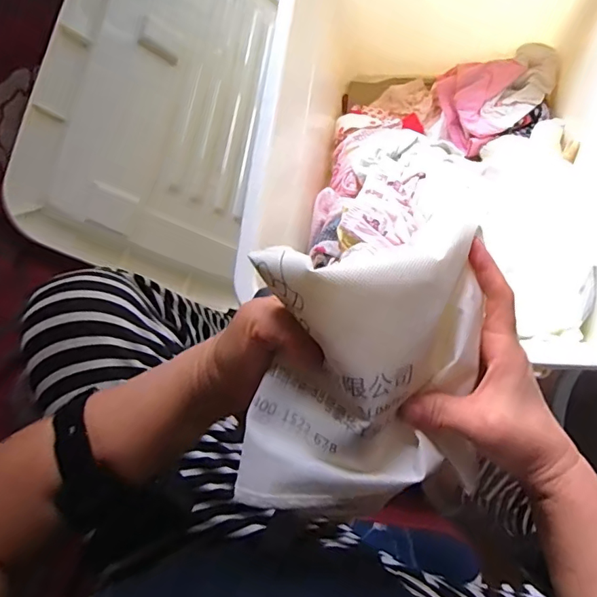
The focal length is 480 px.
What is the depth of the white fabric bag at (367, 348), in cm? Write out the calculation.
Endpoints: (358, 250), (358, 514)
Real span: about 15.3 cm
Apparent span = 514 - 250 = 264 px
Depth = focal length * real span / apparent span = 480 * 15.3 / 264 = 27.8 cm
